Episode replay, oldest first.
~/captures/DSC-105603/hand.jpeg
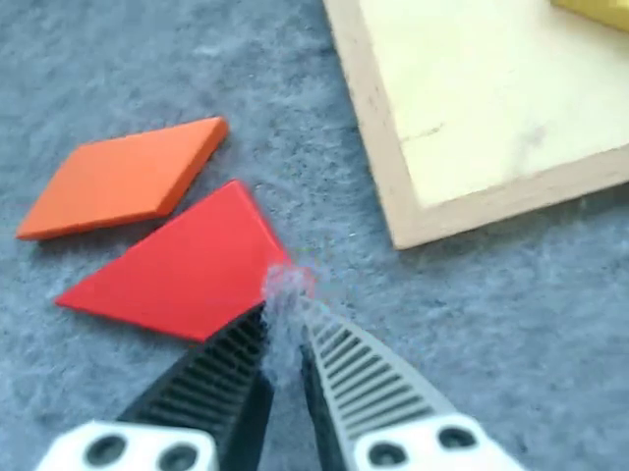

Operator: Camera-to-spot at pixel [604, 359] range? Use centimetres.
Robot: 12.0 cm
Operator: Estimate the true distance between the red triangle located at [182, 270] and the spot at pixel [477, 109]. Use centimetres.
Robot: 9.6 cm
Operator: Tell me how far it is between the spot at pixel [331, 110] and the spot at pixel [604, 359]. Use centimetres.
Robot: 10.3 cm
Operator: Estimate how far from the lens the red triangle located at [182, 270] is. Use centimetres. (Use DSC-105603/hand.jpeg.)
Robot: 12.9 cm
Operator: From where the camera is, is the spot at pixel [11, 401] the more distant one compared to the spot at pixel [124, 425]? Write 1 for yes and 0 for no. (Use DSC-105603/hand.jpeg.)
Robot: 1
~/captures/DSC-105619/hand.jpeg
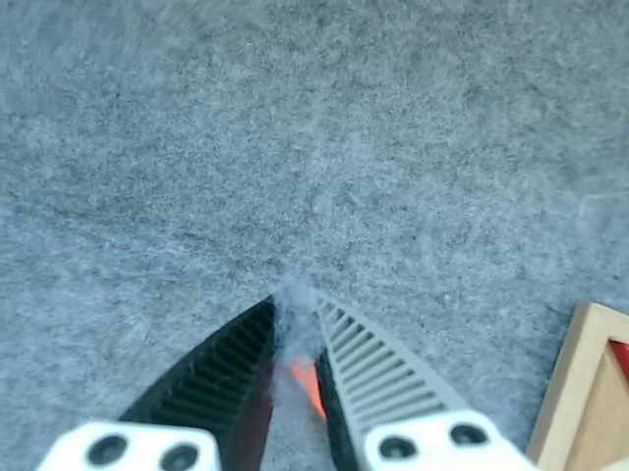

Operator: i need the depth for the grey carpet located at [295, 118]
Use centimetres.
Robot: 16.9 cm
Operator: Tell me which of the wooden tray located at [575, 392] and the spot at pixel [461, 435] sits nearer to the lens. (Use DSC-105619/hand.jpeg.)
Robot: the spot at pixel [461, 435]
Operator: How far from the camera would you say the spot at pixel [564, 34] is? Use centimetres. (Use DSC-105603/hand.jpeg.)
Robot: 12.4 cm
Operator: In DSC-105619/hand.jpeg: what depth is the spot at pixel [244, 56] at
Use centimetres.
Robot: 17.1 cm
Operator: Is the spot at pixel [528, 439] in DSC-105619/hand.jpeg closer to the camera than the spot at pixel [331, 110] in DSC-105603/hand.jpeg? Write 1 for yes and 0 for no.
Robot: 0
